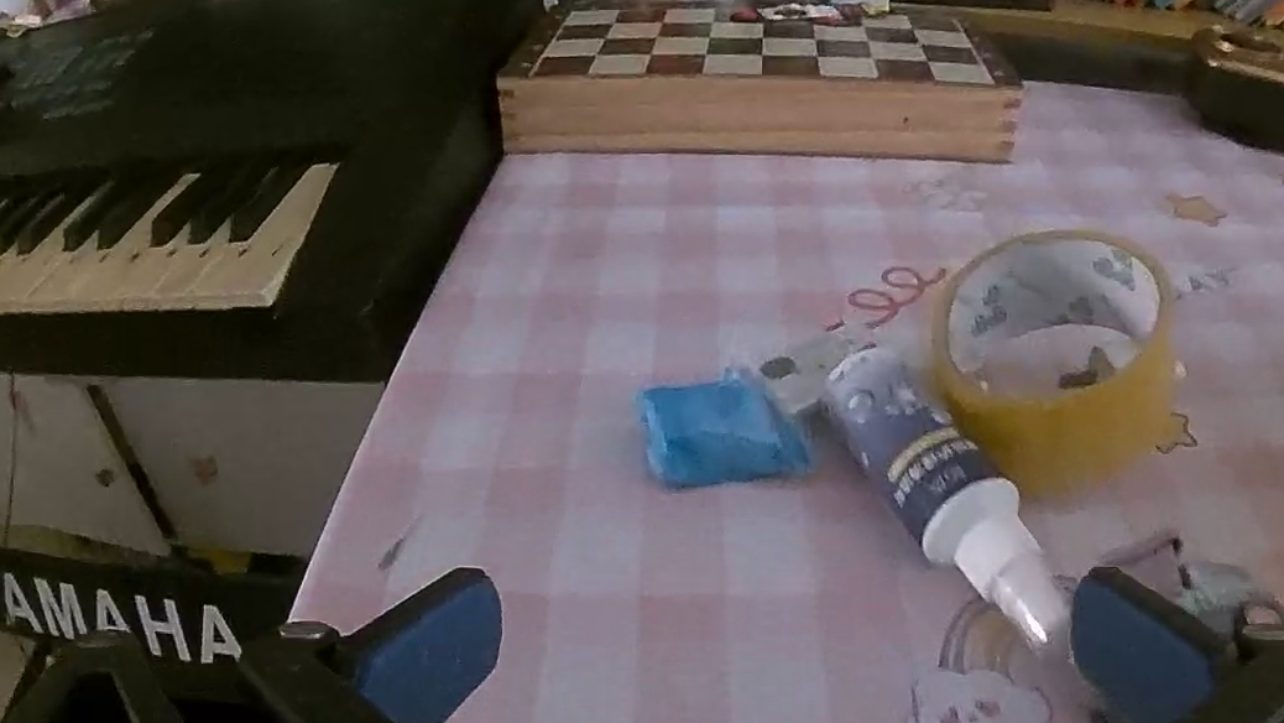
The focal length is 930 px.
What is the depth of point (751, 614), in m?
0.261
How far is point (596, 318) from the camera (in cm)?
37.5
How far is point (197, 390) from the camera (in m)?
0.851
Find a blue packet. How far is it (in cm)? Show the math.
Location: (720, 432)
Endpoints: (643, 443), (798, 418)
Span in pixels = sqrt((798 - 643)^2 + (443 - 418)^2) = 157 px
Real span: about 5.1 cm
Distance from the camera = focal length * real span / span in pixels = 930 * 5.1 / 157 = 30.2 cm
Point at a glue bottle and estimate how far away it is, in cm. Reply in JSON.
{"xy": [935, 480], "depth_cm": 26.5}
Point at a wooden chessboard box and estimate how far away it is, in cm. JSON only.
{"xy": [760, 78], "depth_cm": 47.2}
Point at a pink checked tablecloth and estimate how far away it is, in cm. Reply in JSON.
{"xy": [693, 277], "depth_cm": 40.0}
